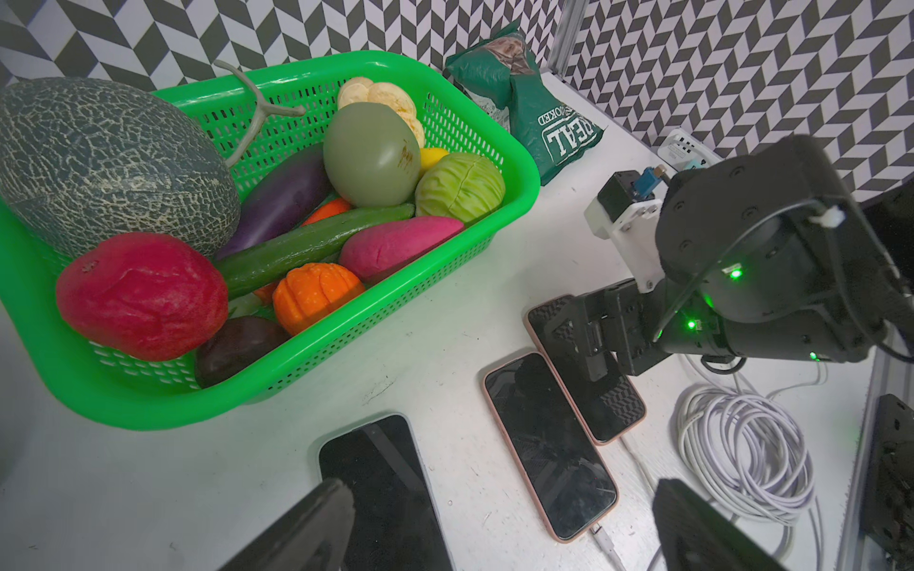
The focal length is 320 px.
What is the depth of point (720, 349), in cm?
20.8
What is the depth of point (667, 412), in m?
0.335
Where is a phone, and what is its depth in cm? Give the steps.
Location: (560, 462)
Edge pixels: (517, 463), (583, 429)
Apparent size = √((583 - 517)² + (463 - 429)²) = 74 px
Real size ≈ 7.0 cm
Distance from the camera = focal length × real size / apparent size = 320 × 7.0 / 74 = 30.3 cm
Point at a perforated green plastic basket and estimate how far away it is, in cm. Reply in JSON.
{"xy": [122, 391], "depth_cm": 17.0}
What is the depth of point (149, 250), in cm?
17.9
